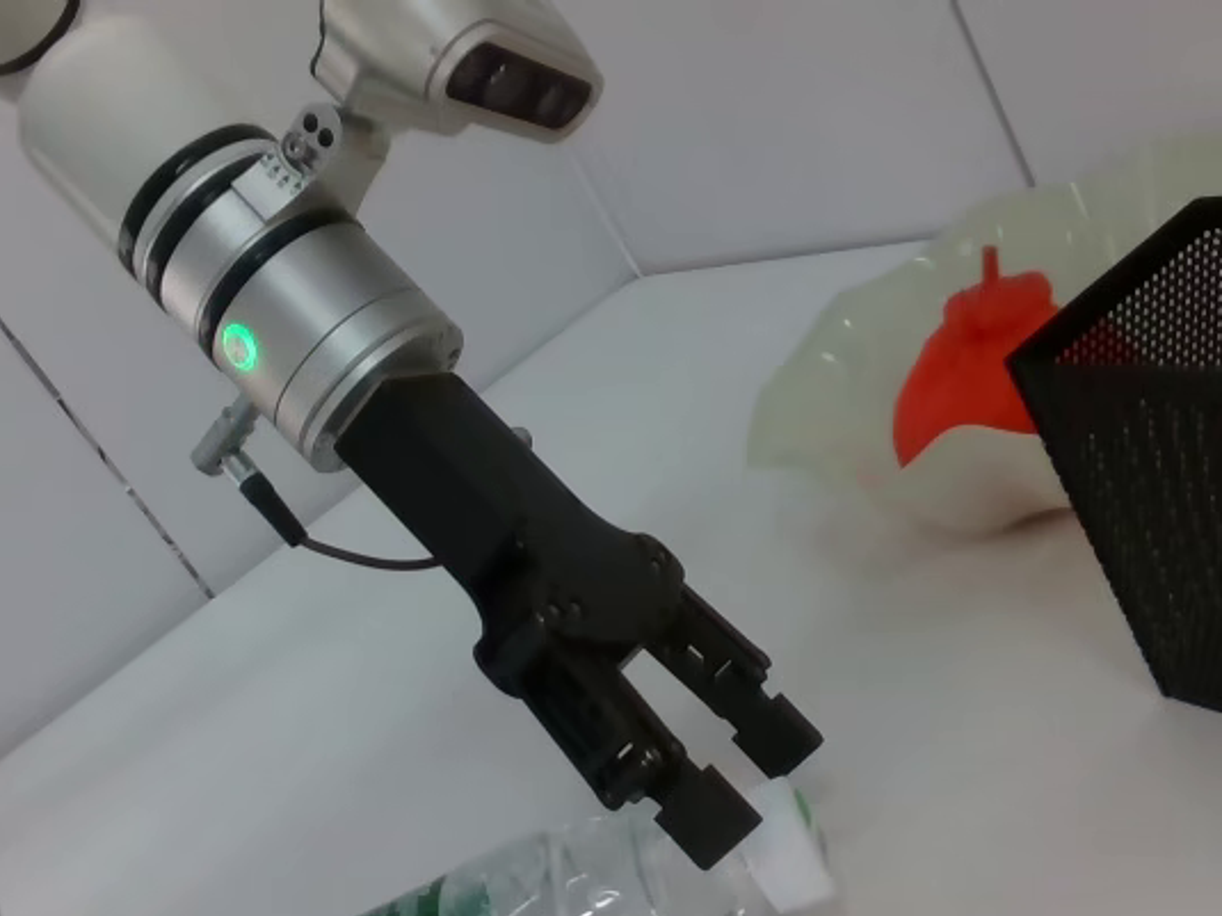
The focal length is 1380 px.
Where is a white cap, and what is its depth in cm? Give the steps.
Pixel: (782, 855)
Edges: (759, 787), (799, 907)
Span in pixels = √((799 - 759)² + (907 - 787)²) = 126 px
True span ≈ 3.2 cm
Distance = focal length × true span / span in pixels = 1380 × 3.2 / 126 = 35.0 cm
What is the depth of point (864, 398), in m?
0.56
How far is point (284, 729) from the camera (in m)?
0.69
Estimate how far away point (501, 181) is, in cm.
100.8
